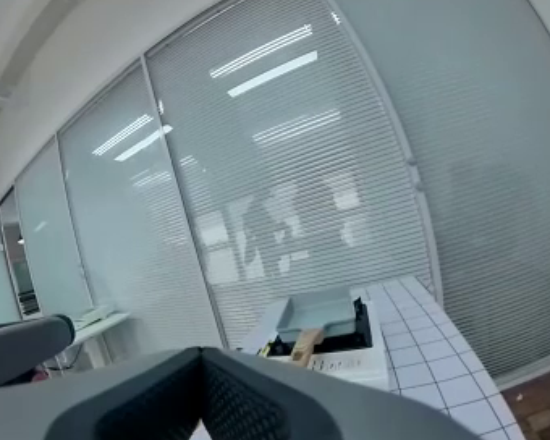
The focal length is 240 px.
Operator: What's the range from the camera to the stove @ (343, 345), in mm? A rough figure will do. Number only.
Robot: 430
Operator: Could you work out the distance between the pan @ (319, 316) and the stove @ (343, 345), in mm? A rough figure will do. Number only.
Robot: 126
Operator: How far away from the viewer does the pan @ (319, 316) sit, in mm? A rough figure will do. Number only.
Robot: 553
Operator: Compute the depth of pixel (112, 306) in camera coordinates. Report lengths in mm. A rough figure will do. Number only.
Robot: 1397
Operator: For this image, is the camera closer to pixel (392, 319) or not, when compared with pixel (93, 259)?
Robot: yep
Operator: Estimate how far from the lens pixel (126, 130) is. Report lengths in mm. A rough figure will do. Number only.
Robot: 1271
Operator: depth from camera for pixel (421, 258)
Report lengths in mm. A rough figure will do. Number only.
Robot: 977
Operator: Pixel (319, 63) vs pixel (36, 177): is the first one nearer the camera?
Robot: yep
